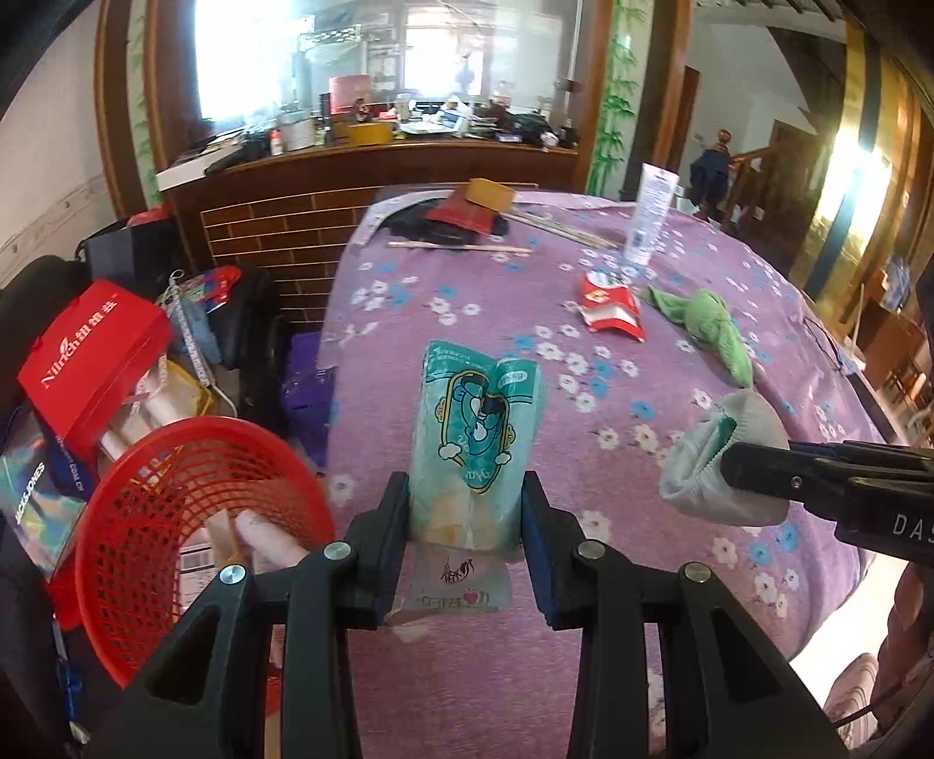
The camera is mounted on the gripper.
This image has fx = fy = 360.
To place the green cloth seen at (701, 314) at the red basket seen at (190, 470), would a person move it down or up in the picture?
down
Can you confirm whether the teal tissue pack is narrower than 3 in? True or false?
true
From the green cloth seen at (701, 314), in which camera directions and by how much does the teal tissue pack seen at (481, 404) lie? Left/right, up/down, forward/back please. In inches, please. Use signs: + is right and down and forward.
-10, 3, -8
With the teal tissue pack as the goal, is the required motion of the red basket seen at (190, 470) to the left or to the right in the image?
right
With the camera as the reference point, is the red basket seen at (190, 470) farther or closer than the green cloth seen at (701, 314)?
closer
